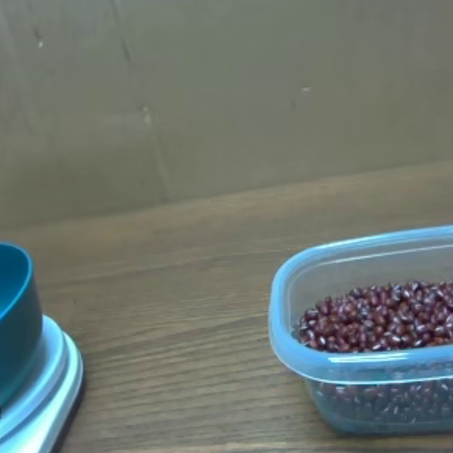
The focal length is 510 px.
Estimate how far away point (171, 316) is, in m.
0.429
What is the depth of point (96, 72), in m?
0.589
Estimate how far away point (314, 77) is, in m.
0.572
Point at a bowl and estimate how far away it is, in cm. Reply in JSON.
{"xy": [400, 391], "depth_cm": 25.1}
